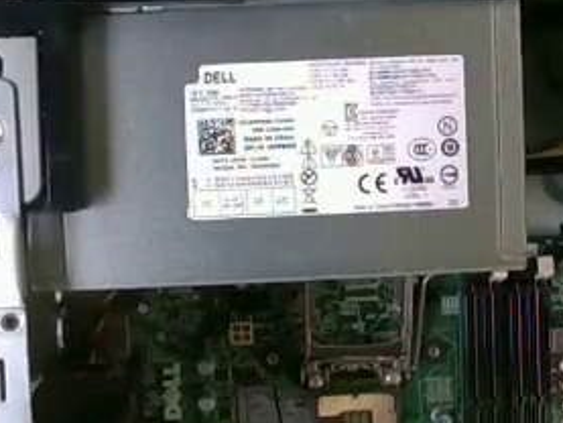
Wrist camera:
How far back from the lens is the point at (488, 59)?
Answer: 227 millimeters
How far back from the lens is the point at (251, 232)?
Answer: 224 millimeters
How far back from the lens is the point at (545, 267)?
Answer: 361 millimeters
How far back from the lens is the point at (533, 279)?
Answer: 367 millimeters
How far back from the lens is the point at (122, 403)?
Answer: 259 millimeters
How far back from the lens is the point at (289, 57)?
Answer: 221 millimeters
